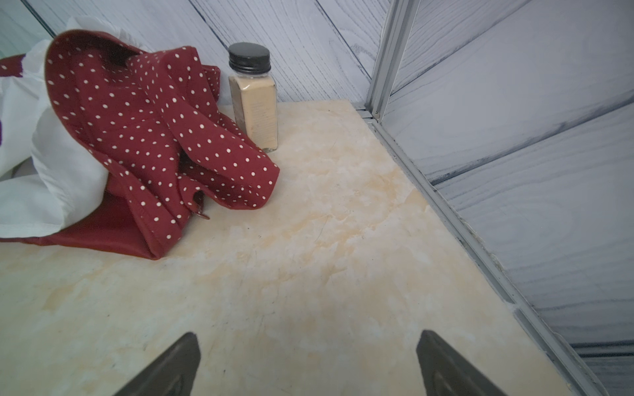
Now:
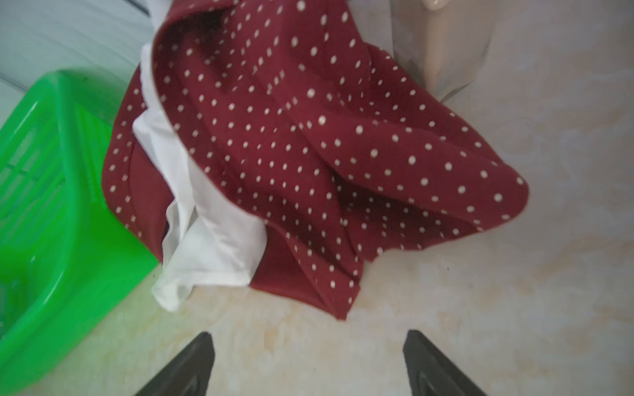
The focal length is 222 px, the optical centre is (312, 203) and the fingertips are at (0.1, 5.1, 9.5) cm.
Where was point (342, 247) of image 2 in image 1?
[171, 190]
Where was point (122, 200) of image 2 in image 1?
out of view
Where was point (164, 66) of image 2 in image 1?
[63, 50]
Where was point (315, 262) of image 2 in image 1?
[145, 199]
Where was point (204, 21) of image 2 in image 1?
[111, 52]
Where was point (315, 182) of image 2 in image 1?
[164, 151]
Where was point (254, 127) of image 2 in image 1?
[125, 116]
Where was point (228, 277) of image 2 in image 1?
[29, 228]
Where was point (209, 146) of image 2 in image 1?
[76, 109]
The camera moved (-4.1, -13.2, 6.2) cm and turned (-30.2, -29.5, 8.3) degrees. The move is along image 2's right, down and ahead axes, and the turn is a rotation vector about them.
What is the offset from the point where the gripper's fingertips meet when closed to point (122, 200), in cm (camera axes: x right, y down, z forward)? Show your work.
Same point in image 1: out of view, so can't triangulate
Depth by eye ~ 18.6 cm
Right of the camera = (x - centre x) * depth / focal length = (122 - 312) * 18.6 / 222 = -15.9 cm
Down from the camera = (y - centre y) * depth / focal length = (200 - 203) * 18.6 / 222 = -0.3 cm
Offset = (right, down, depth) - fingertips = (-15.9, -0.3, 18.6) - (0.1, 5.1, 9.5) = (-16.0, -5.4, 9.1) cm
Would closing now pinch that exact spot? no
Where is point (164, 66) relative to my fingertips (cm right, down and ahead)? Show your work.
Same point in image 1: (63, 50)
Lens distortion: small, but non-square pixels can throw off triangulation
Depth by eye ~ 14.2 cm
Right of the camera ~ -9.5 cm
Down from the camera ~ -8.2 cm
Offset = (right, down, depth) - fingertips = (-9.5, -8.2, 14.2) - (0.1, 5.1, 9.5) = (-9.6, -13.3, 4.7) cm
Would closing now pinch that exact spot? no
